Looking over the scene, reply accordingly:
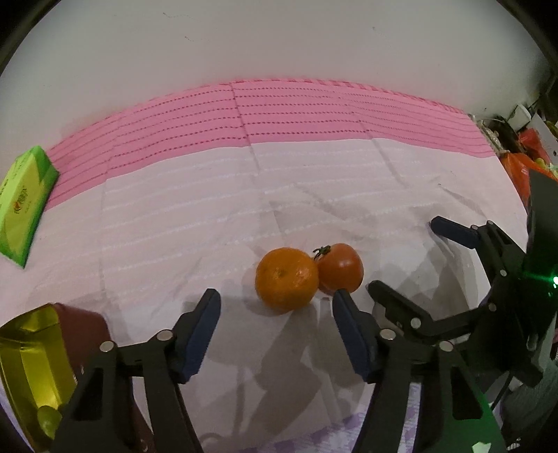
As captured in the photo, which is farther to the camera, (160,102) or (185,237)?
(160,102)

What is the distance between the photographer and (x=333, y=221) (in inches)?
6.80

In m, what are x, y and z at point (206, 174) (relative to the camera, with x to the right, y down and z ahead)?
(-0.062, -0.055, 0.178)

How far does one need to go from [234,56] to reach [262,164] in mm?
189

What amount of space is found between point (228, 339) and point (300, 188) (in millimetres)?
132

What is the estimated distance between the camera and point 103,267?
13.1cm

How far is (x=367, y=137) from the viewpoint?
0.231m

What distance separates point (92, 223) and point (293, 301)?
0.188 meters

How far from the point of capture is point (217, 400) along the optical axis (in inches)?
4.20

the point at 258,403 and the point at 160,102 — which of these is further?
the point at 160,102

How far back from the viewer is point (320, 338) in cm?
13.3

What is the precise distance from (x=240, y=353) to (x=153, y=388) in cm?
8.6

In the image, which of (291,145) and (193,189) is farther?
(291,145)

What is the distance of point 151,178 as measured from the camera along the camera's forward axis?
17.0 centimetres

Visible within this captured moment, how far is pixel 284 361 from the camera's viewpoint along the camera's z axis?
124 millimetres

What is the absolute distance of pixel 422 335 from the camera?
0.096 m

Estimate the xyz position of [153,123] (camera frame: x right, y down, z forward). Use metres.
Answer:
(-0.152, -0.139, 0.204)

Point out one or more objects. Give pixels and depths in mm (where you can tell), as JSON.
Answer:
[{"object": "orange", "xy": [287, 279], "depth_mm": 120}, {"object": "bench cloth", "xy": [174, 216], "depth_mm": 157}, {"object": "gold tin", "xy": [24, 352]}, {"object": "tomato", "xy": [340, 267], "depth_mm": 130}]
